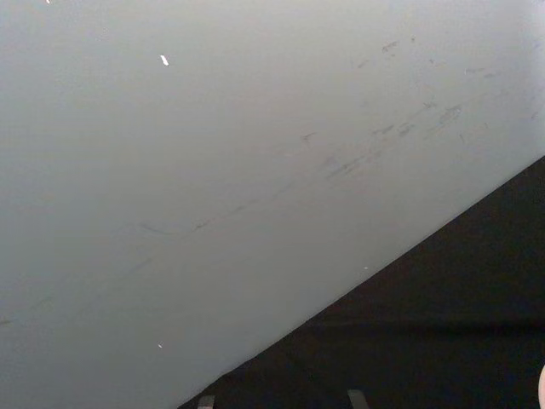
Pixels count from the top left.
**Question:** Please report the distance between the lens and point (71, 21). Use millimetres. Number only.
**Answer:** 298

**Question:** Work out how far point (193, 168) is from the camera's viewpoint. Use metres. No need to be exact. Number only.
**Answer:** 0.36

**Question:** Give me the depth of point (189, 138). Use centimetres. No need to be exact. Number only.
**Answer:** 35

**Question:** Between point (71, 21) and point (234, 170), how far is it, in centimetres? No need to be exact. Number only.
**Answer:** 20

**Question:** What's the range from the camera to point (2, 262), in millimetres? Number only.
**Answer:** 318

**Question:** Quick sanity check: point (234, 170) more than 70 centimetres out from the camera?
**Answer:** no

